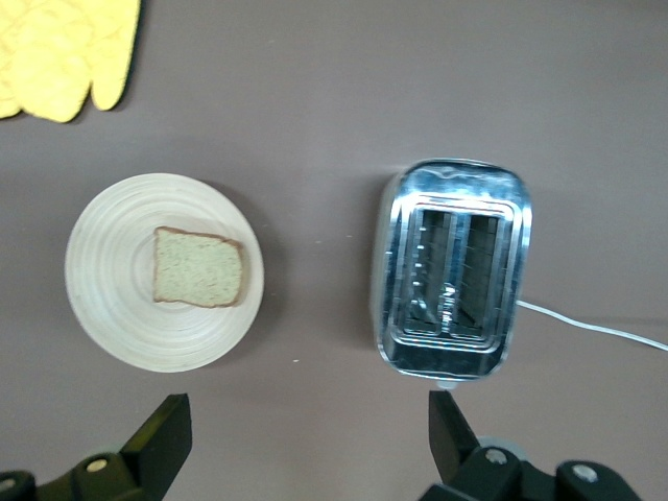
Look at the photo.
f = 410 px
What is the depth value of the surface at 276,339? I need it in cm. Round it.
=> 65
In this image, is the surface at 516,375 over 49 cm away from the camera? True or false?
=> True.
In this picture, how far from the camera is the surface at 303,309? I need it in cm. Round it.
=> 64
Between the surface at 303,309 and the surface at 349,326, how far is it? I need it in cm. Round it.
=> 8
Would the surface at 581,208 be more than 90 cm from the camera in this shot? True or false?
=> False.
